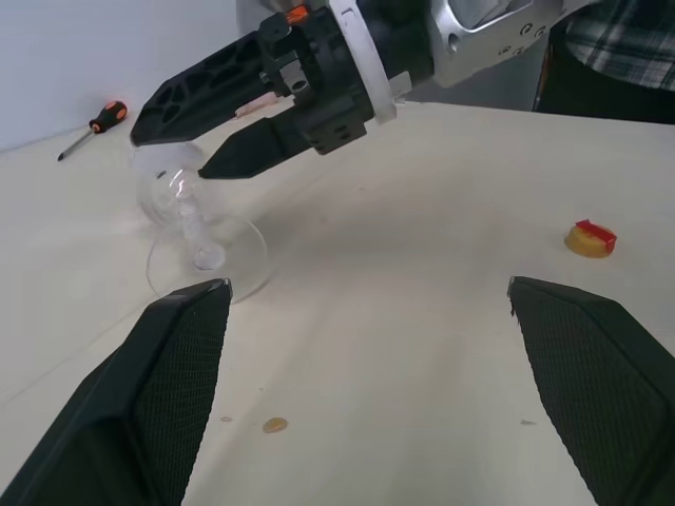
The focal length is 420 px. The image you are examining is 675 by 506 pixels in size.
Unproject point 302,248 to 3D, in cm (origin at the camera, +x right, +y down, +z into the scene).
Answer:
(-2.6, -0.7, 30.5)

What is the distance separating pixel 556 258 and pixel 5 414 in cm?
33.5

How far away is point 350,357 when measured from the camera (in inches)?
8.65

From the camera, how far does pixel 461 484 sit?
0.16m

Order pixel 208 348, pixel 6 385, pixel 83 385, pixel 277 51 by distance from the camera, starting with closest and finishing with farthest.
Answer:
pixel 83 385 → pixel 208 348 → pixel 277 51 → pixel 6 385

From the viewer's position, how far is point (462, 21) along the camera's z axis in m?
0.17

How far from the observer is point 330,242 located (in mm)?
310

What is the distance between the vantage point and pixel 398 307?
250 mm

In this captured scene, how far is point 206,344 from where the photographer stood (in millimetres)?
83

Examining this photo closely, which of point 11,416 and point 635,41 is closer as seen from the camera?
point 11,416

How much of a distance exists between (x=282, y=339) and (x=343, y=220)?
134mm

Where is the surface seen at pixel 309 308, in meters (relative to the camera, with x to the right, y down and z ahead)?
(-0.017, 0.031, 0.253)

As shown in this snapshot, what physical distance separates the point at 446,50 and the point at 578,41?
0.69 m

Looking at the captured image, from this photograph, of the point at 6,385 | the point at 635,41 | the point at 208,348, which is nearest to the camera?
the point at 208,348

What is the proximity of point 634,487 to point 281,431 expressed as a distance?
148mm

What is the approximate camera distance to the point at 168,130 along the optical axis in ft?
0.62

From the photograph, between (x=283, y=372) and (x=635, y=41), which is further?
(x=635, y=41)

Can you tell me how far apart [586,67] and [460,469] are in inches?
30.75

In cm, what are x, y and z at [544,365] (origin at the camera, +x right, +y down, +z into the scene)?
(4.3, 2.2, 8.6)

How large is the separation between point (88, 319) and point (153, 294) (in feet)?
0.13

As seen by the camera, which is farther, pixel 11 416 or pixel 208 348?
pixel 11 416

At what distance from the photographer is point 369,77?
18.0 cm

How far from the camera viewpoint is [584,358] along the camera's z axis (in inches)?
2.85
